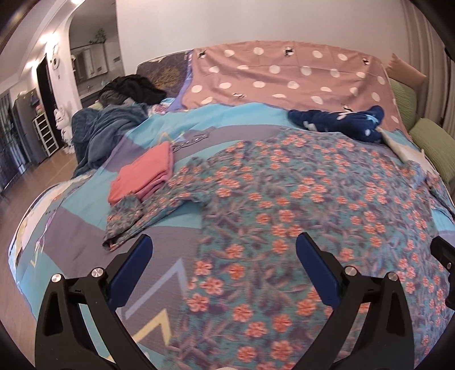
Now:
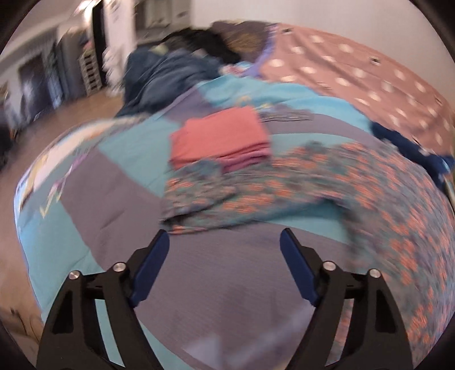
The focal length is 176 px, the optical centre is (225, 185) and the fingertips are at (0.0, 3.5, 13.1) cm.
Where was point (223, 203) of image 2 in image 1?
[135, 223]
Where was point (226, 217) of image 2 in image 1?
[133, 231]
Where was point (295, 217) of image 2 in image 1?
[166, 219]
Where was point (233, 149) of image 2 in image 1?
[144, 183]
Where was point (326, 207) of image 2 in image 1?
[189, 206]
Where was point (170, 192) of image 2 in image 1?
[108, 224]
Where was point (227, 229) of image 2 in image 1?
[133, 238]
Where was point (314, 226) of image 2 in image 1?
[178, 222]
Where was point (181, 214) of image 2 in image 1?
[112, 237]
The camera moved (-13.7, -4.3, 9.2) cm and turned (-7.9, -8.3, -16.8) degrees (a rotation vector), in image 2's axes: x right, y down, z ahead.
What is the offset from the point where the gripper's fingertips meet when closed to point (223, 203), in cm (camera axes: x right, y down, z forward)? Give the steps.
In image 1: (135, 223)
Lens distortion: too large to triangulate
Depth ≈ 25.1 cm
Right of the camera = (x − centre x) × depth / focal length = (223 − 225) × 25.1 / 176 = -0.3 cm
Down from the camera = (y − centre y) × depth / focal length = (203 − 185) × 25.1 / 176 = 2.6 cm
From the fingertips = (right, down, depth) − fingertips = (-0.3, 2.6, 25.1) − (0.0, 3.5, 13.1) = (-0.3, -0.9, 12.0) cm
If I closed now, would that point be between the fingertips? no
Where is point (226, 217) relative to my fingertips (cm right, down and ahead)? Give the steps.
In image 1: (133, 231)
Lens distortion: too large to triangulate
Depth ≈ 22.1 cm
Right of the camera = (x − centre x) × depth / focal length = (226 − 225) × 22.1 / 176 = 0.1 cm
Down from the camera = (y − centre y) × depth / focal length = (217 − 185) × 22.1 / 176 = 4.0 cm
From the fingertips = (right, down, depth) − fingertips = (0.1, 4.0, 22.1) − (0.0, 3.5, 13.1) = (0.1, 0.5, 9.0) cm
If I closed now, would that point be between the fingertips? no
